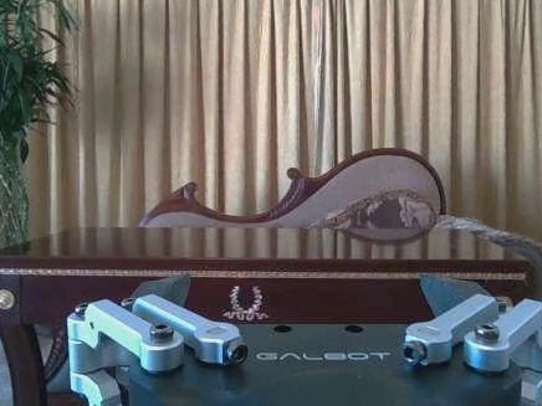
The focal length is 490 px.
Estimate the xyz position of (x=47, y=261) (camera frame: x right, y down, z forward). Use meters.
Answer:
(-0.488, 0.127, 1.082)

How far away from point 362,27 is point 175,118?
1.361m

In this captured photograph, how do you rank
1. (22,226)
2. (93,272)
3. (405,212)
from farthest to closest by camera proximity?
(22,226) → (405,212) → (93,272)

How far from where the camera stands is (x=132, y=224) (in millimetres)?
3279

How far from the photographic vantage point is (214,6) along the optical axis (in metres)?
3.114

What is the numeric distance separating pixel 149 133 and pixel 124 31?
0.694 metres

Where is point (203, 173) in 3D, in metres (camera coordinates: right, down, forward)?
(-0.445, -0.201, 3.221)

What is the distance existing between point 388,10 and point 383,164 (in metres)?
1.184

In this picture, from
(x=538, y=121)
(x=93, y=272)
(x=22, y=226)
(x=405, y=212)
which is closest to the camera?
(x=93, y=272)

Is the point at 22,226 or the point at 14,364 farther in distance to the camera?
the point at 22,226

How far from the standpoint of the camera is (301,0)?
3065mm

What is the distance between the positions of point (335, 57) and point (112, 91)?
1484 mm

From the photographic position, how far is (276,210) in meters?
2.645

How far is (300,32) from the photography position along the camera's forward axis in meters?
3.085

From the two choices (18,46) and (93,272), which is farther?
(18,46)

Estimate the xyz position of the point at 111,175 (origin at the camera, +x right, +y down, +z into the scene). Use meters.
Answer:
(-1.061, -0.186, 3.255)

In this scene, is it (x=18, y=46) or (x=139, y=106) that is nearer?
(x=18, y=46)

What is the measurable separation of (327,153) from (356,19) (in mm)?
900

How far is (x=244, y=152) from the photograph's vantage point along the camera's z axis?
10.456 ft

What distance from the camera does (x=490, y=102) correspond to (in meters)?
3.079

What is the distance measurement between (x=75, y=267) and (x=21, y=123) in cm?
183.5

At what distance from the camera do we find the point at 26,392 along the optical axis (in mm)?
1170

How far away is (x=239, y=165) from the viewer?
124.87 inches
